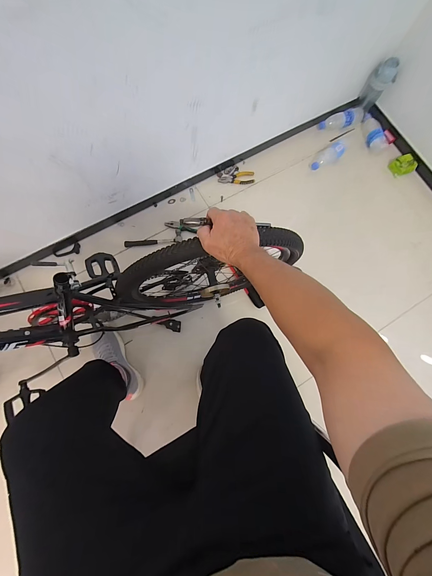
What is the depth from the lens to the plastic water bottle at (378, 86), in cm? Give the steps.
Edges: (398, 58), (359, 102)
Physical span parallel to the image plane ≈ 25.5 cm
Span in the image = √((398 - 359)² + (102 - 58)²) = 59 px
Focal length ≈ 250 px
Depth = focal length · physical span / span in the image = 250 · 25.5 / 59 = 108.1 cm
